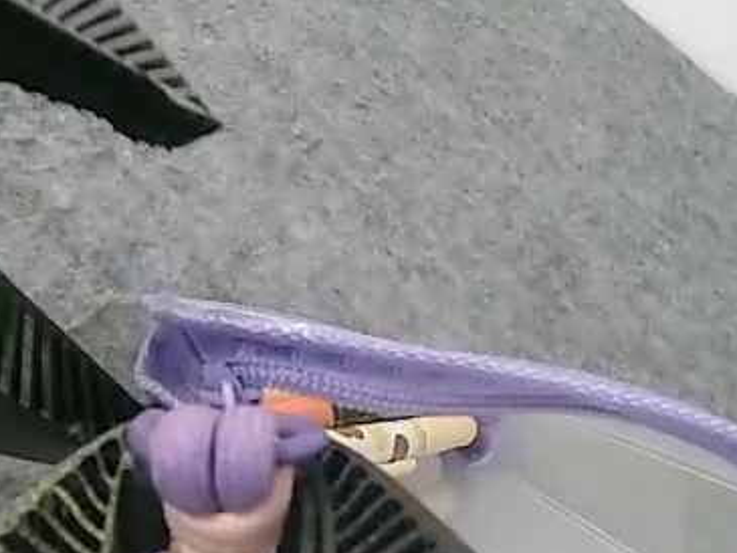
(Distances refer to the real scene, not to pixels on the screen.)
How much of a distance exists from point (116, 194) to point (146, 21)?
9.4cm

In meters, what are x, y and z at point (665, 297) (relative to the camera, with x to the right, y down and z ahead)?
(0.136, 0.010, 0.433)

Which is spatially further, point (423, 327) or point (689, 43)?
point (689, 43)

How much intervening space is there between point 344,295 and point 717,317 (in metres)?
0.186

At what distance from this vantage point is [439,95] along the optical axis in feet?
1.455

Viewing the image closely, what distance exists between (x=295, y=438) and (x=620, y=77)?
16.82 inches

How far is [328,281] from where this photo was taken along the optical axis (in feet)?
1.206

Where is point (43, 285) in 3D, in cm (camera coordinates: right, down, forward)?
(-11.7, 0.3, 32.1)

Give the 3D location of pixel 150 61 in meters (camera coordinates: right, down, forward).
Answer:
(-0.038, -0.038, 0.158)

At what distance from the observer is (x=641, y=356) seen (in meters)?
0.410

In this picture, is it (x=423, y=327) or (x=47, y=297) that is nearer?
(x=47, y=297)

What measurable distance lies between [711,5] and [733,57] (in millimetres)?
32

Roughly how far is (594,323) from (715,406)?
6.3cm

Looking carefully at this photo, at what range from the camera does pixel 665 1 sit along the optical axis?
524 millimetres

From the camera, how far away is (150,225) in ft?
1.147

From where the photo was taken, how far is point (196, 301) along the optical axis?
34.0 centimetres

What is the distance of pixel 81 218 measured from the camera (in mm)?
340

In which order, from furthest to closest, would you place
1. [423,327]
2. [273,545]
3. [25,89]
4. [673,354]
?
[673,354]
[423,327]
[25,89]
[273,545]

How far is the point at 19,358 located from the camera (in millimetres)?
128

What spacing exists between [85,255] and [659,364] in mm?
250

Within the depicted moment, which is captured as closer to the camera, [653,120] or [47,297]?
[47,297]

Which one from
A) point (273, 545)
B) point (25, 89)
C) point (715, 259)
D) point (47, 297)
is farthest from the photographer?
point (715, 259)

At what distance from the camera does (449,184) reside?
0.418 metres
